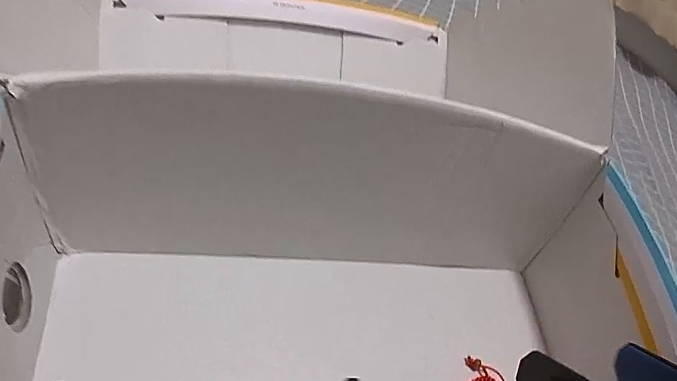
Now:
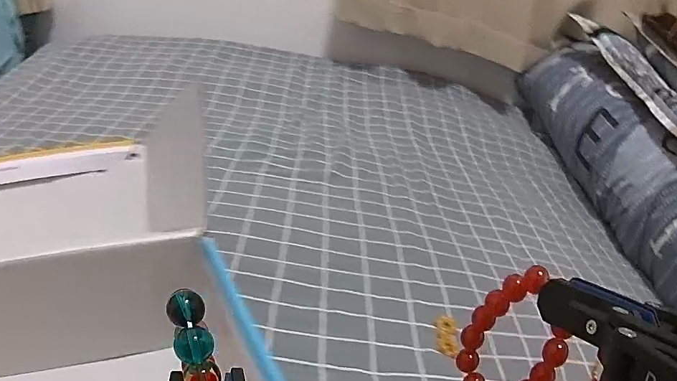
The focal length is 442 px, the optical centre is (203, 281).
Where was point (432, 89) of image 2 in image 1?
[642, 75]
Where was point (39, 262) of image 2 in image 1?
[464, 117]
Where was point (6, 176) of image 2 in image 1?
[285, 13]
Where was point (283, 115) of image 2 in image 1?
hidden
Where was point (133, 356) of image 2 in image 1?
[465, 270]
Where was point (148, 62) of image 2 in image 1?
out of view
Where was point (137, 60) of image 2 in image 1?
out of view
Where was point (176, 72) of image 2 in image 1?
out of view
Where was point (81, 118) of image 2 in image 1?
out of view
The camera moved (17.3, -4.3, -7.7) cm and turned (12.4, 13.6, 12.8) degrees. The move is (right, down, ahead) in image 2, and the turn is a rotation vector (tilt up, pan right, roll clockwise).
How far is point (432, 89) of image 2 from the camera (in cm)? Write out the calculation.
Match in image 1: (642, 75)
Lens distortion: too large to triangulate
Depth by eye ≈ 98.1 cm
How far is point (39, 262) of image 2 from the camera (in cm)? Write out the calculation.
Match in image 1: (464, 117)
Lens distortion: too large to triangulate
Depth by eye ≈ 28.5 cm
